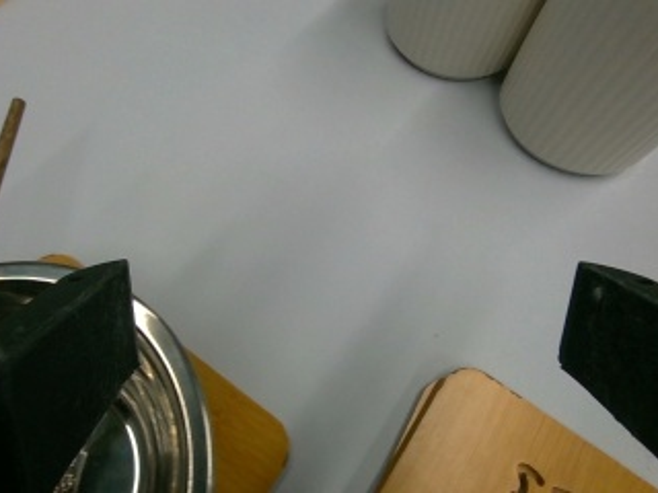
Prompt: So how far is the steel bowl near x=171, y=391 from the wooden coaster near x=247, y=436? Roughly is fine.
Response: Roughly 5 cm

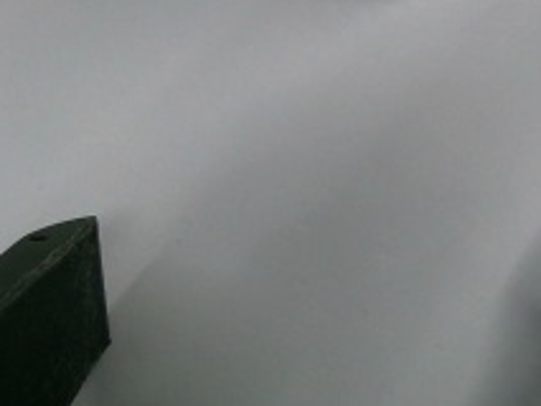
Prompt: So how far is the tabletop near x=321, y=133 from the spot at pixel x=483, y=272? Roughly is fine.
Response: Roughly 4 cm

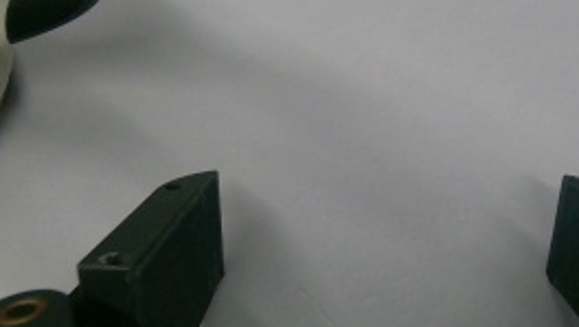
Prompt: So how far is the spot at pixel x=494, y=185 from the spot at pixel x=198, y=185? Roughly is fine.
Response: Roughly 7 cm

